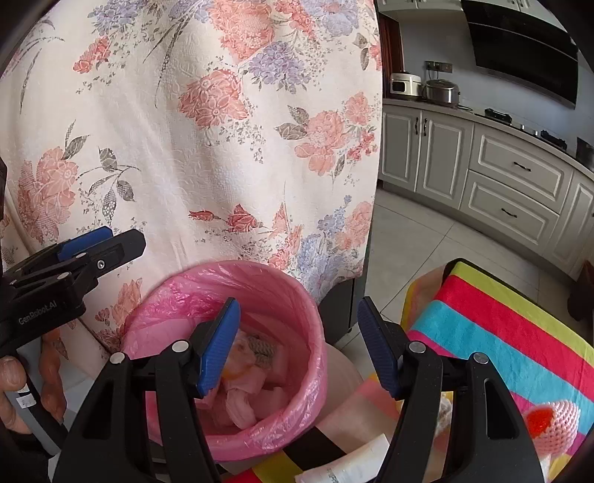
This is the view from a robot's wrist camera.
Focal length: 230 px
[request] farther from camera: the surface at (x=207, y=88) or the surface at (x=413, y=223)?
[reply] The surface at (x=413, y=223) is further away.
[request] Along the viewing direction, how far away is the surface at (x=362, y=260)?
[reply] Its depth is about 22.9 inches.
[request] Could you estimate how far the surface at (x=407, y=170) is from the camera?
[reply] It's 60.7 inches away.
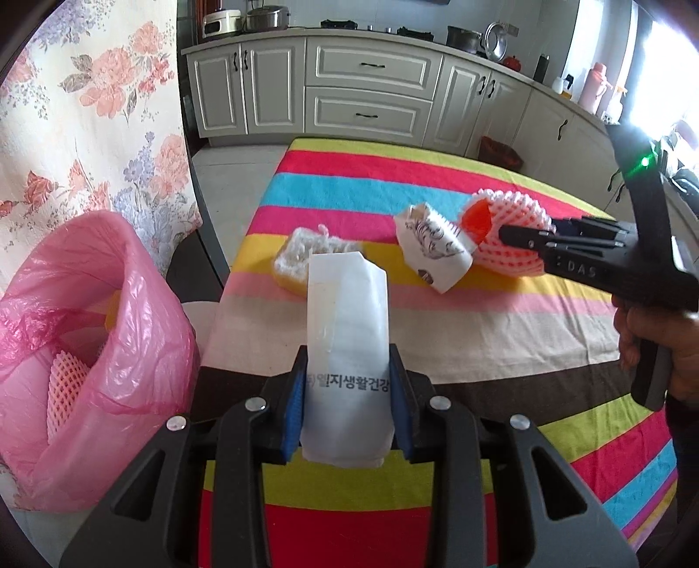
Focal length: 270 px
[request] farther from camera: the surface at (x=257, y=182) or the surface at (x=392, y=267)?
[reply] The surface at (x=257, y=182) is further away.
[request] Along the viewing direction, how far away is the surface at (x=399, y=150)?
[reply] Its depth is about 14.4 inches.
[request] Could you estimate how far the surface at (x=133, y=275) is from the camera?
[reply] It's 4.7 inches away.
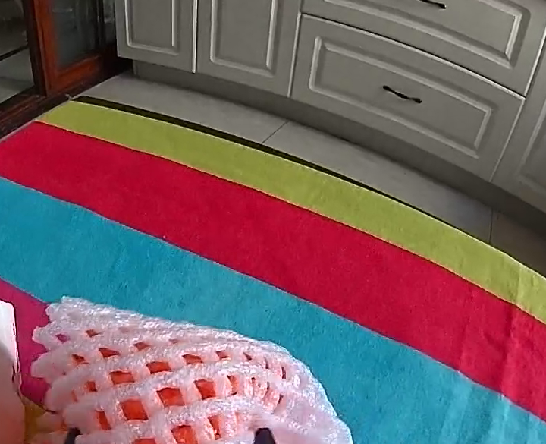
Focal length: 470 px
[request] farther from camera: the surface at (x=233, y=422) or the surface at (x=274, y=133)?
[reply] The surface at (x=274, y=133) is further away.
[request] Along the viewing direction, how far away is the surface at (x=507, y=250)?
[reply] Its depth is about 54.5 inches.
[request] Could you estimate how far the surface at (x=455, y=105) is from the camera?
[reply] It's 54.3 inches away.
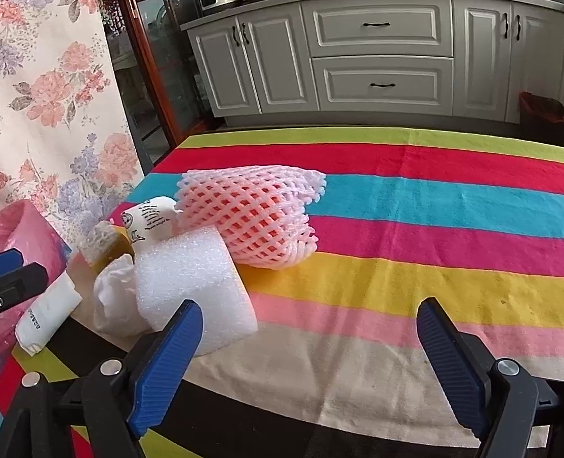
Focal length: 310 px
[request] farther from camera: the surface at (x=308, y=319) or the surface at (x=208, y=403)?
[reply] The surface at (x=308, y=319) is further away.
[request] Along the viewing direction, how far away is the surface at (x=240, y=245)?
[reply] Its depth is about 8.3 inches.
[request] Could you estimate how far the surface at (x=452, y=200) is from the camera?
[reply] It's 10.1 inches away.
